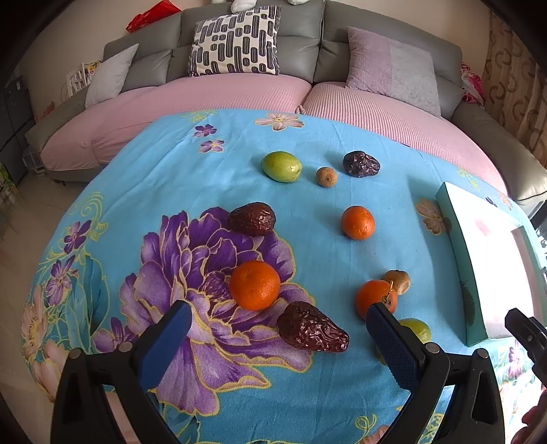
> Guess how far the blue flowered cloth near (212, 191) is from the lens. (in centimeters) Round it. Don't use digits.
Twenty-three centimetres
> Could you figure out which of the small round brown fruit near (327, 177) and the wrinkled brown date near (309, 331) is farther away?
The small round brown fruit
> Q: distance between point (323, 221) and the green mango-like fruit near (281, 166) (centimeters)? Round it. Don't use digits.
Eight centimetres
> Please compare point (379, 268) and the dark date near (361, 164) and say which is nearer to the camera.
Point (379, 268)
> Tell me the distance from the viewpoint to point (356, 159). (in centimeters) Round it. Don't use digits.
Twenty-four centimetres
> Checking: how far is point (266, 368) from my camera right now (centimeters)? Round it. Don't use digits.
Thirteen centimetres
